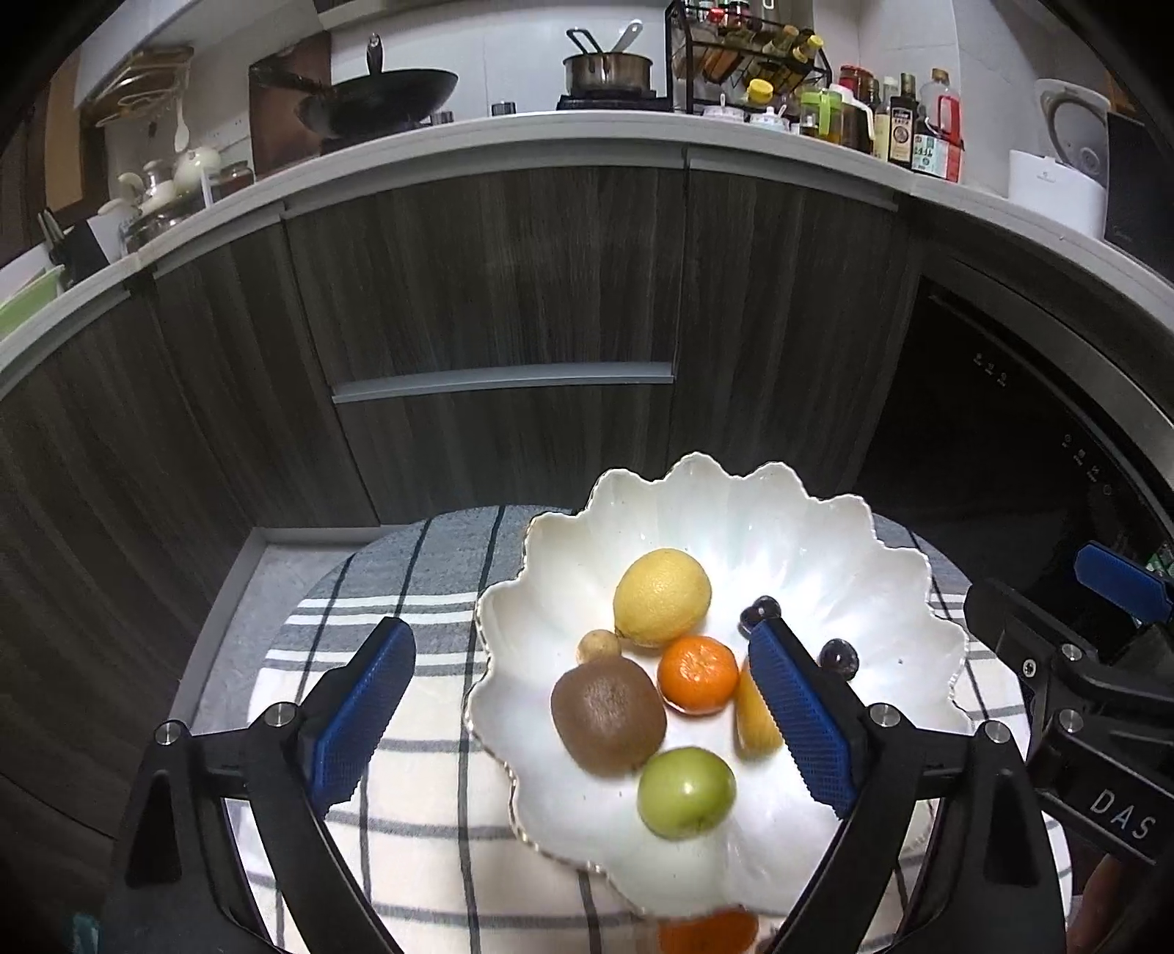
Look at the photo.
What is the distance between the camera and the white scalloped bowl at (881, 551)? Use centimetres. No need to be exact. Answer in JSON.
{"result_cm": 25}
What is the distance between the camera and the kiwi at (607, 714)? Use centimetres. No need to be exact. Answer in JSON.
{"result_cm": 20}
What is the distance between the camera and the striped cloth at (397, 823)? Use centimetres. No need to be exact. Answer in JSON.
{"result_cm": 19}
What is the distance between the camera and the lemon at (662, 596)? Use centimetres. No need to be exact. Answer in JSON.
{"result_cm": 25}
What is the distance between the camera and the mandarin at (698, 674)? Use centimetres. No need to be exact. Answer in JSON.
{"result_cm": 22}
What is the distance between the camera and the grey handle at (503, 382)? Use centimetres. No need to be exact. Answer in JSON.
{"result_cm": 69}
